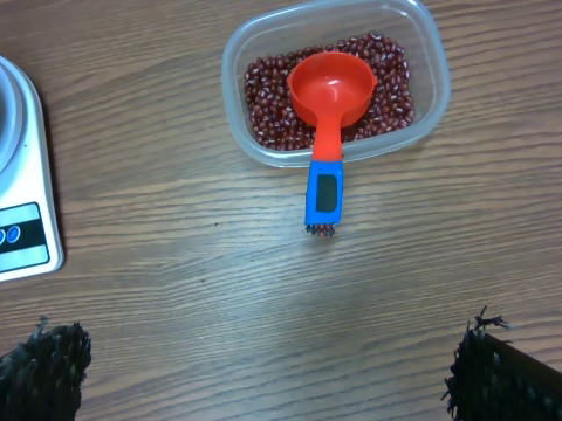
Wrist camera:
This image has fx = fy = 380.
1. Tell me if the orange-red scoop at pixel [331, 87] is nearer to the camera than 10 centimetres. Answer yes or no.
no
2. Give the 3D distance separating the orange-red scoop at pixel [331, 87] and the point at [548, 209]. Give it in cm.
21.2 centimetres
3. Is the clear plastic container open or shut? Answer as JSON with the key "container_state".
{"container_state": "open"}
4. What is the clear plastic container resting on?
a wooden surface
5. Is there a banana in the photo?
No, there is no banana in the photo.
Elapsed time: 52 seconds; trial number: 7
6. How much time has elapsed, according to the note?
52 seconds
